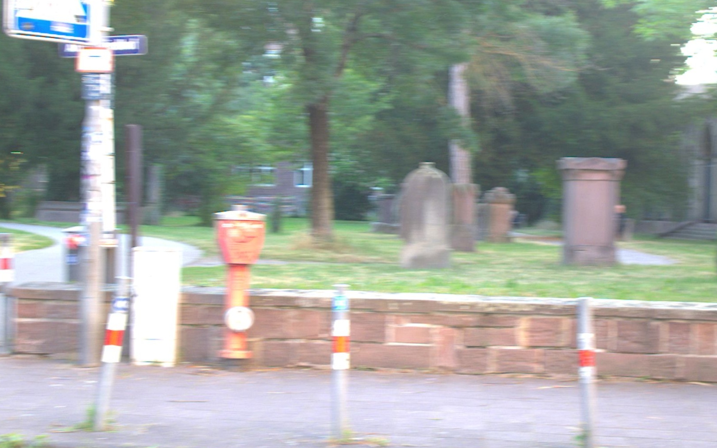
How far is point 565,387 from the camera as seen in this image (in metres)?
12.1

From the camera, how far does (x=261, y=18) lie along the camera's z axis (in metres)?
27.9

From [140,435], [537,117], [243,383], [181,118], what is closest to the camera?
[140,435]

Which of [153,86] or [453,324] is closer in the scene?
[453,324]

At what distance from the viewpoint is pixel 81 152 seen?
53916 mm

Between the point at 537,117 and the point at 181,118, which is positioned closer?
the point at 537,117

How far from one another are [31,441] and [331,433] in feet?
6.29

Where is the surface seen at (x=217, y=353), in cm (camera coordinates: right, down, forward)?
(-113, 103, 1231)

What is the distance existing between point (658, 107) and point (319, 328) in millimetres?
36788

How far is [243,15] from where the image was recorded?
28163 mm

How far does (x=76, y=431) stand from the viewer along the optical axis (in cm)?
968

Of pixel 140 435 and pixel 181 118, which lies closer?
pixel 140 435

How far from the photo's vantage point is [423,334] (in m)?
12.2

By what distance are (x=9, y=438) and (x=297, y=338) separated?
331 centimetres

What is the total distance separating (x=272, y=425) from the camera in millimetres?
10176

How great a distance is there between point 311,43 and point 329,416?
17945mm

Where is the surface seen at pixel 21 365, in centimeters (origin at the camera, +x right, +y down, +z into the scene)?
(-275, 114, 1246)

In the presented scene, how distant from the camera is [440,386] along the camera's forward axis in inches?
469

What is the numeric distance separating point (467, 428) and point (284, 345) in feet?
8.12

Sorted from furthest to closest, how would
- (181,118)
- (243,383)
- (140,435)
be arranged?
(181,118), (243,383), (140,435)

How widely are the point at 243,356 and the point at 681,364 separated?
3.43 metres

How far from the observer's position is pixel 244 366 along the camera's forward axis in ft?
39.2

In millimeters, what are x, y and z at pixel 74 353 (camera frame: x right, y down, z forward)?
(-2309, 1047, 12430)
